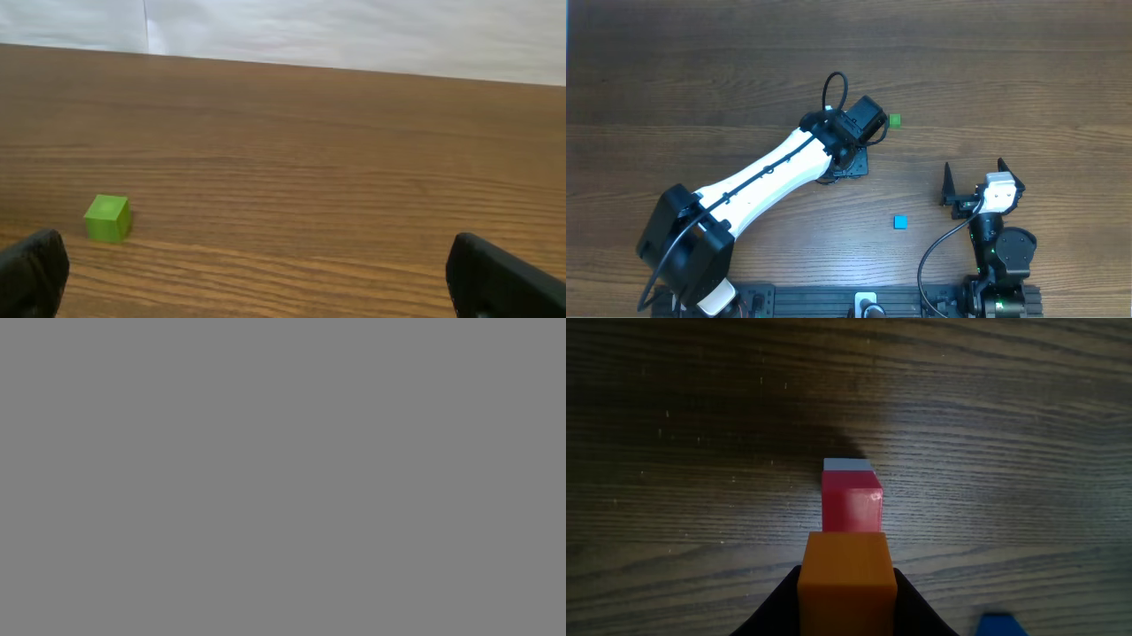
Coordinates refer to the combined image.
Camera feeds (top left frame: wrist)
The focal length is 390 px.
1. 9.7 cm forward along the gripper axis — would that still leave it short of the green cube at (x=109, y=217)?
yes
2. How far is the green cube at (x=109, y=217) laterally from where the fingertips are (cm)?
left by 11.7
